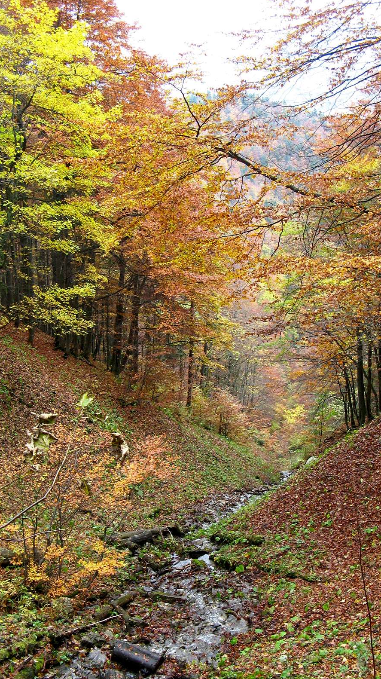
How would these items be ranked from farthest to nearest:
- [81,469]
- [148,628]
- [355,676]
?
[81,469]
[148,628]
[355,676]

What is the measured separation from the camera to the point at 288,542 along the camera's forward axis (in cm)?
871

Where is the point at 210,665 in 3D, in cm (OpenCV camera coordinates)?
(28, 469, 567)

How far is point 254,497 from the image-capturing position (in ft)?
57.5

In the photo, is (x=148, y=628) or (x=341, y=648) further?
(x=148, y=628)

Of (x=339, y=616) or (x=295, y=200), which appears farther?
(x=295, y=200)

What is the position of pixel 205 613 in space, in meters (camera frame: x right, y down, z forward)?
(0.27, 4.99, 7.22)

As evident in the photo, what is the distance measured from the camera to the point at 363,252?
7.83 meters

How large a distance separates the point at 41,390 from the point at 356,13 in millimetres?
11945

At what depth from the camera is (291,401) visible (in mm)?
33485

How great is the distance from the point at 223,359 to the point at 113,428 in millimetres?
18138

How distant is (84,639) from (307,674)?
3.43 m

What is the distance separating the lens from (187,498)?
47.9ft

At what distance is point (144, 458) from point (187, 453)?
27.8 feet

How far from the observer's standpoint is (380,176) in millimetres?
8388

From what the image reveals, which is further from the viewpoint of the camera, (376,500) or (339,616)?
(376,500)

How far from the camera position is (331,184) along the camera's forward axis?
6.89m

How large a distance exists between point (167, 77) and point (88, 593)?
8.29 meters

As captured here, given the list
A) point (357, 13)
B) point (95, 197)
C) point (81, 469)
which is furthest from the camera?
point (95, 197)

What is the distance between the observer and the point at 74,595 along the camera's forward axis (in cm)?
700

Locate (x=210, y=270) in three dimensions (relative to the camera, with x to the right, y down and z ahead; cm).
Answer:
(65, -221, 1338)

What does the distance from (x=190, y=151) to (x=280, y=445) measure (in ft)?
103

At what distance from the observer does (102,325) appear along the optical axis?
2179cm
